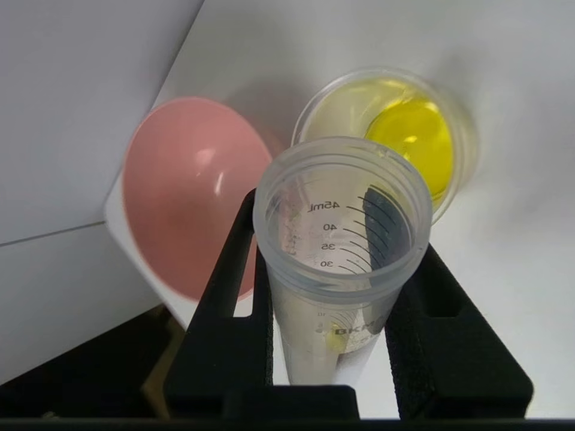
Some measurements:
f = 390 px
Which object, pixel (275, 20) or pixel (433, 388), has more distance to the camera? Out of pixel (275, 20) and pixel (433, 388), the one further from the camera is pixel (275, 20).
Quick one: depth of pixel (227, 219) (centimetres)? The distance between the lens and pixel (227, 219) is 33.8 centimeters.
Which is further off, pixel (461, 264) or pixel (526, 35)? Between pixel (461, 264) and pixel (526, 35), the object deeper in the scene is pixel (461, 264).
Pick the farther one: pixel (376, 81) or pixel (181, 192). Between pixel (376, 81) and pixel (181, 192), the greater distance from the camera belongs to pixel (181, 192).
